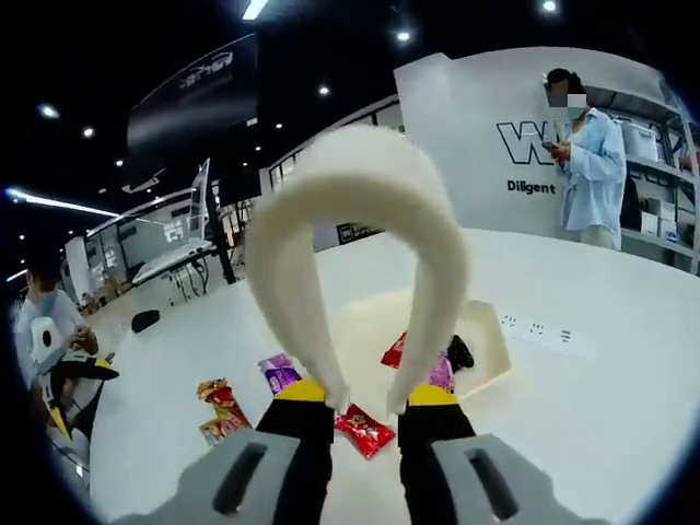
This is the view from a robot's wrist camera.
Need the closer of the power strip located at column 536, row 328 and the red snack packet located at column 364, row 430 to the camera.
the red snack packet
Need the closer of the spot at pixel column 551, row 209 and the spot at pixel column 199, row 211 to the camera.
the spot at pixel column 199, row 211
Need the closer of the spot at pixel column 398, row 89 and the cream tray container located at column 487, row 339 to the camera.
the cream tray container located at column 487, row 339
